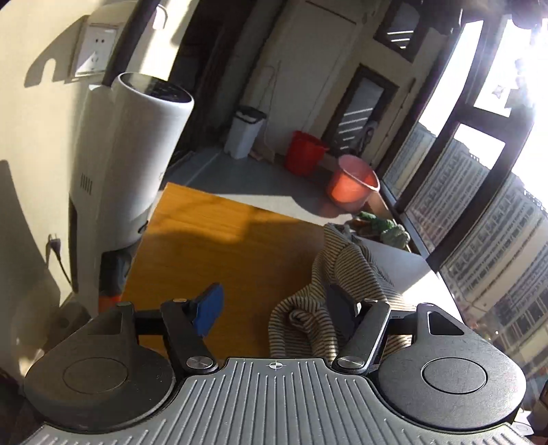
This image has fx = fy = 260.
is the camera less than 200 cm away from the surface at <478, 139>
yes

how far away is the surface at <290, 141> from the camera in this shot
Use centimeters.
238.0 cm

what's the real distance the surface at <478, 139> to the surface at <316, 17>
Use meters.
1.675 m

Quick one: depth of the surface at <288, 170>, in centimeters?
227.5 cm

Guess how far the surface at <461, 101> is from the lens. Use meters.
1.336 m

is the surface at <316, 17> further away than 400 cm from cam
no

